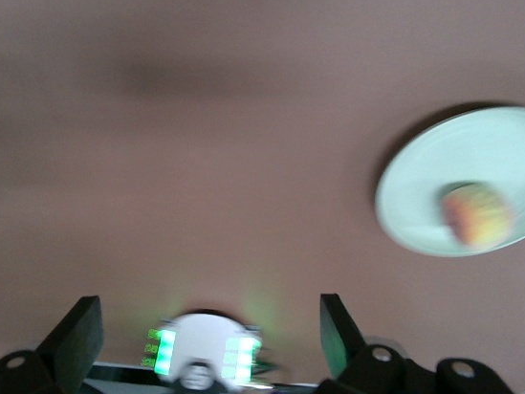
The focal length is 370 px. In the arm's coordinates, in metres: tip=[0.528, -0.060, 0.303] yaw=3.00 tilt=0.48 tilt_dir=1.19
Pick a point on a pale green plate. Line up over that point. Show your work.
Pale green plate: at (489, 145)
Spot straight below the gripper: (255, 70)
Error right in the picture ≈ 0.278 m
Error up in the picture ≈ -0.083 m
Picture right, in the arm's axes = (cos(yaw), sin(yaw)) = (cos(3.00), sin(3.00)) = (-0.990, 0.141)
Picture up, in the arm's axes = (-sin(yaw), cos(yaw)) = (-0.141, -0.990)
Move = error right × picture right + error up × picture up = 0.278 × (-0.990, 0.141) + (-0.083) × (-0.141, -0.990) = (-0.264, 0.121) m
Target = tip + move = (0.528, -0.060) + (-0.264, 0.121) = (0.264, 0.061) m
Length of the move = √((-0.264)² + 0.121²) = 0.290 m
Lined up already (within 0.02 m)? 0.290 ≥ 0.02, so no
